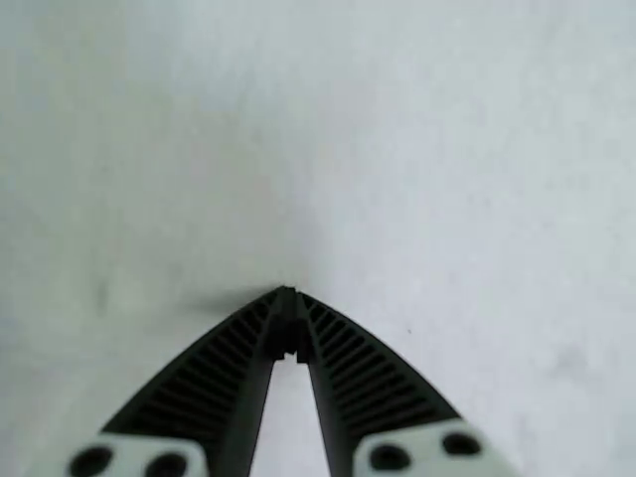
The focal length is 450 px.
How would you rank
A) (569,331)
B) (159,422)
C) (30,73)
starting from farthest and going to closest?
(569,331) > (30,73) > (159,422)

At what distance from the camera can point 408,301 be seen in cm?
12.1

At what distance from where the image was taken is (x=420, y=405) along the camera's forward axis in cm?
8.5

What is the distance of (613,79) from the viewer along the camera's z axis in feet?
0.37

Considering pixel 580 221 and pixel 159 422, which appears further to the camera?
pixel 580 221

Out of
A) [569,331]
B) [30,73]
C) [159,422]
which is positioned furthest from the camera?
[569,331]

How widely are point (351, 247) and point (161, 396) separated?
5.7cm

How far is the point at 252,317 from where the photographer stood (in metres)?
0.11

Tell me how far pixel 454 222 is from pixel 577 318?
46 mm

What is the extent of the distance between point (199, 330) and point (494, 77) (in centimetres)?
9.9

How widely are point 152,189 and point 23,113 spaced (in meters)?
0.03

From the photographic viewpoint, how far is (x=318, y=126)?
11.1 centimetres

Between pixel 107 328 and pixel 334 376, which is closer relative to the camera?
pixel 334 376

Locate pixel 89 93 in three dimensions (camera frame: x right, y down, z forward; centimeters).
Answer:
(-5.3, -3.4, 10.6)

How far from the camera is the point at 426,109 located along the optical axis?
112 mm

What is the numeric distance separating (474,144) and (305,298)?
0.06 metres

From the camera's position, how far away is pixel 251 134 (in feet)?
0.36

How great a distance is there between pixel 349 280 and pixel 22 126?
0.288 feet

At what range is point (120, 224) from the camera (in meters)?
0.11

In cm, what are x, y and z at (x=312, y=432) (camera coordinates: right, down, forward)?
(-0.1, 5.4, 12.6)

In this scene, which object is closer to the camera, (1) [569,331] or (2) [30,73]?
(2) [30,73]

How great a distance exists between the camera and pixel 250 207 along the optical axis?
0.372ft

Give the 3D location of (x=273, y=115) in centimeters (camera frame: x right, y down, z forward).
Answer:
(-1.1, -3.0, 11.0)
